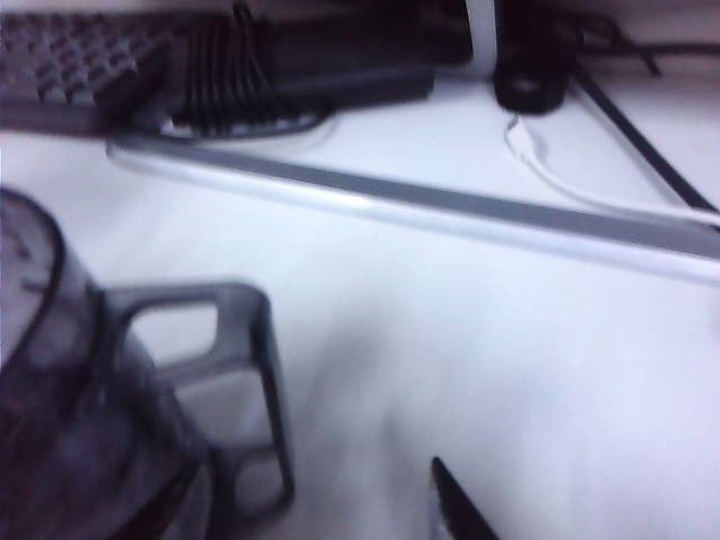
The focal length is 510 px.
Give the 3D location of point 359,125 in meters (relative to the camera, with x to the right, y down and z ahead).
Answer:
(-0.004, -0.079, 0.281)

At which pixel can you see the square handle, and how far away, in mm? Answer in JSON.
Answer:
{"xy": [226, 384], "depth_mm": 176}

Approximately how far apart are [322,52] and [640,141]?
0.167m

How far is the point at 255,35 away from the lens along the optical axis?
0.953 feet

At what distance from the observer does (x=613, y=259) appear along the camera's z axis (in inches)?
7.77

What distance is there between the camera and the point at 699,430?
0.150 metres

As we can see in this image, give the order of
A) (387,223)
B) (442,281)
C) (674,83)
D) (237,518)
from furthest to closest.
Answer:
1. (674,83)
2. (387,223)
3. (442,281)
4. (237,518)

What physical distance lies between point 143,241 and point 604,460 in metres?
0.201

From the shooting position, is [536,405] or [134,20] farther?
[134,20]

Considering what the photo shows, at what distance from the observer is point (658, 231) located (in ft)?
0.645

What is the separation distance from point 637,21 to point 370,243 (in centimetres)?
19.6

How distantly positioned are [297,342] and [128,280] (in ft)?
0.274

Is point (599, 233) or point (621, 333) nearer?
point (621, 333)

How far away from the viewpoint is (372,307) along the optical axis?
0.635 feet

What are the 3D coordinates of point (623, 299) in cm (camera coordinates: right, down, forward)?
(9.2, 1.1, 18.5)

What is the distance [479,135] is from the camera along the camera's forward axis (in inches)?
10.38

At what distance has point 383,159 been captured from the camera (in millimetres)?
257

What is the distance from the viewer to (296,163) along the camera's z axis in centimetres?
25.4
